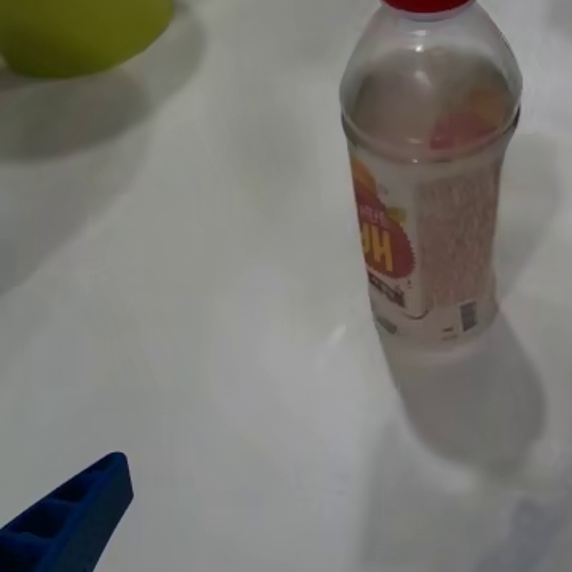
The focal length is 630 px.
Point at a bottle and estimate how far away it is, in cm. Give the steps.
Pixel: (429, 107)
Endpoints: (343, 120), (517, 120)
Apparent span = 517 − 343 = 174 px
Real span ≈ 6.2 cm
Distance = focal length × real span ÷ apparent span = 630 × 6.2 ÷ 174 = 22.4 cm
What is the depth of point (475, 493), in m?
0.29
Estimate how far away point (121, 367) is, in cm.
34.6
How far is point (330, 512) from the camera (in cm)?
29.2
